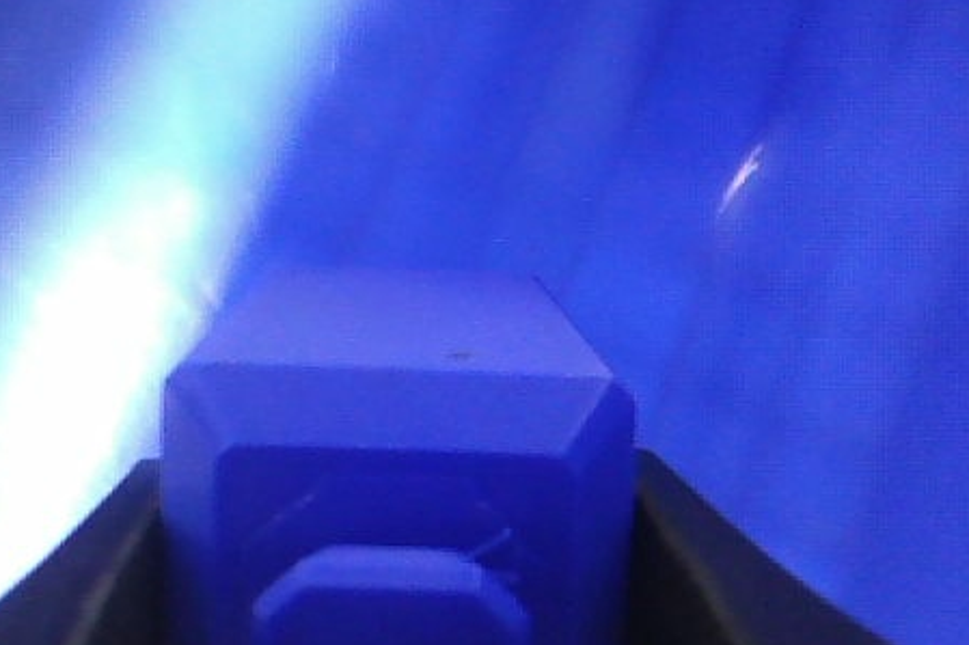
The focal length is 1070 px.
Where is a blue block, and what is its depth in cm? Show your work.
Pixel: (400, 445)
Endpoints: (169, 544), (624, 544)
Apparent size = 624 − 169 = 455 px
Physical size ≈ 4.3 cm
Depth = focal length × physical size / apparent size = 1070 × 4.3 / 455 = 10.1 cm
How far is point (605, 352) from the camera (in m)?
0.290
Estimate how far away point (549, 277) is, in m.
0.296
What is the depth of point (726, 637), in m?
0.081
